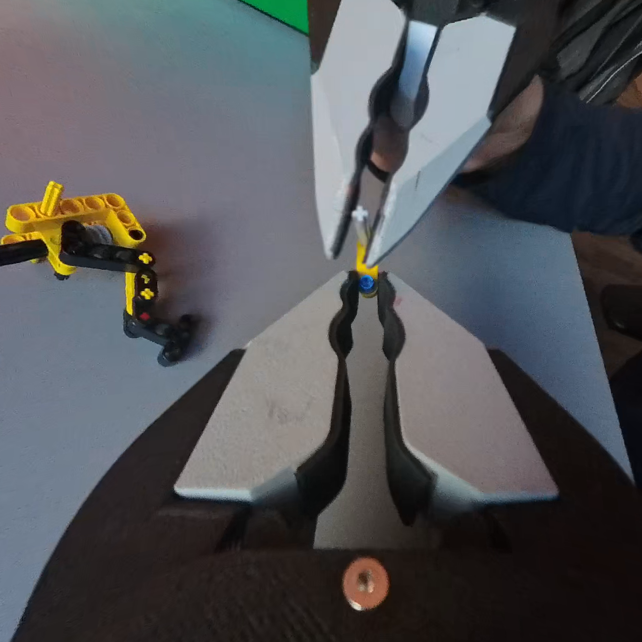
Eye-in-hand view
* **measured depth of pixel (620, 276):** 66.0 inches
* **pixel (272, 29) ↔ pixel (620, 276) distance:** 78.4 inches
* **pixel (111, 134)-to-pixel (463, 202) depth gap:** 2.5 inches
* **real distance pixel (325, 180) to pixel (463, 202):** 8.2 inches
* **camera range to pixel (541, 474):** 2.5 inches
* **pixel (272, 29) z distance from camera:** 13.4 inches
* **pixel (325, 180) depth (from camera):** 5.1 inches
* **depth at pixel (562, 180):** 10.8 inches
